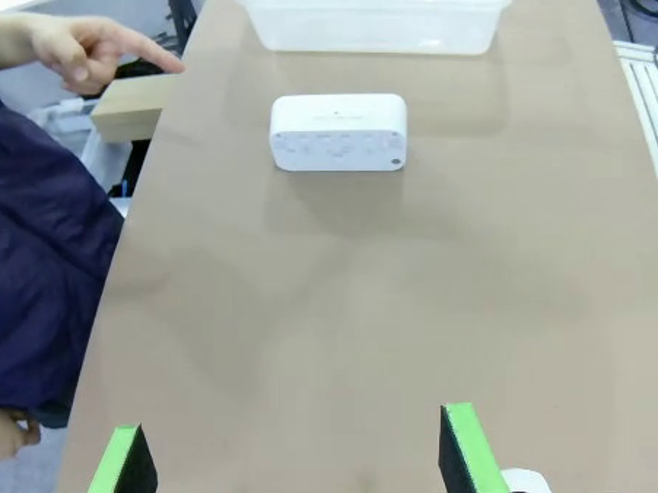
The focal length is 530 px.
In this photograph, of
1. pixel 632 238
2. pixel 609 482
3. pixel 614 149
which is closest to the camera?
pixel 609 482

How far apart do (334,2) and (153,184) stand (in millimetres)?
291

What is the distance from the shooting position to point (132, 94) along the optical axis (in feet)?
5.32

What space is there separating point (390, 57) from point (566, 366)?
1.384ft

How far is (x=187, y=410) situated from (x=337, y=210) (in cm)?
24.5

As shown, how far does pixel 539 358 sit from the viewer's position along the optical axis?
0.45 meters

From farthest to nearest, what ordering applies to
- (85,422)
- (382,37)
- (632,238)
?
1. (382,37)
2. (632,238)
3. (85,422)

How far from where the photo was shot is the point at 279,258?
51.7 centimetres

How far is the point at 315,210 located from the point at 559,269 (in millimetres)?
251

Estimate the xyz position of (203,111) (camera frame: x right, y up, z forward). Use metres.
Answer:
(-0.152, 0.167, 0.625)

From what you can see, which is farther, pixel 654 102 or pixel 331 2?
pixel 654 102

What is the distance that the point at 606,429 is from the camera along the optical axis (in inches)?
16.08

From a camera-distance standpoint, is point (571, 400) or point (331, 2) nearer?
point (571, 400)

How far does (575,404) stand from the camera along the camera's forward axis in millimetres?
423

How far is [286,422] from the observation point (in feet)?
1.44

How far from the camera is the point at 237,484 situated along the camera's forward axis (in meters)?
0.41

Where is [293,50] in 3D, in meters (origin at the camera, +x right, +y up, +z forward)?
(-0.042, 0.257, 0.660)

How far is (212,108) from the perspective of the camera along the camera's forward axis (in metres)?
0.63

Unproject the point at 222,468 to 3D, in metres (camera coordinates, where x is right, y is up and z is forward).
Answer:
(-0.090, -0.192, 0.423)

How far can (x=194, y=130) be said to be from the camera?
0.61 meters

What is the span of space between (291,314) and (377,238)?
11.3 centimetres

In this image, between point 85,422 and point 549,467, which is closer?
point 549,467

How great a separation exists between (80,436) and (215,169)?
31.8cm
